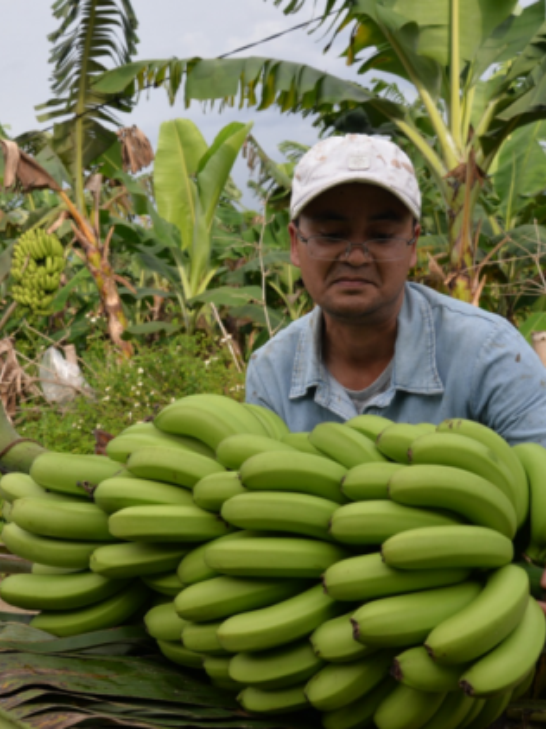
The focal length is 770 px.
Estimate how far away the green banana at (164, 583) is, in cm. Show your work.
Endpoints: (143, 579), (185, 585)
True span ≈ 7.0 cm
Span in pixels = √((185 - 143)² + (585 - 579)²) = 42 px
Depth = focal length × true span / span in pixels = 770 × 7.0 / 42 = 128.3 cm
